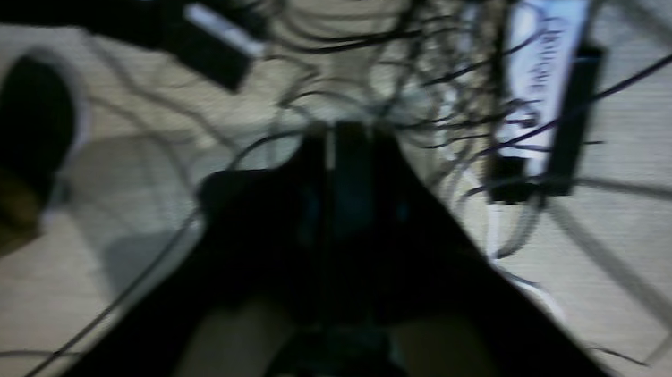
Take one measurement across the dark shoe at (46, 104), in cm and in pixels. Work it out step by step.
Physical span ≈ 17.3 cm
Edges: (9, 169), (69, 66)
Apparent span = √((69 - 9)² + (169 - 66)²) = 119 px
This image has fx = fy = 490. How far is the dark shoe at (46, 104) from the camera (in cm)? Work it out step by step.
Distance = focal length × physical span / apparent span = 490 × 17.3 / 119 = 71.2 cm
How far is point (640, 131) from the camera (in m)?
0.729
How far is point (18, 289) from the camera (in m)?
0.954
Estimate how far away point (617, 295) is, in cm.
88.6
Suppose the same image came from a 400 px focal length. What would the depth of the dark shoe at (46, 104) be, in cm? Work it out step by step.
Distance = focal length × physical span / apparent span = 400 × 17.3 / 119 = 58.2 cm
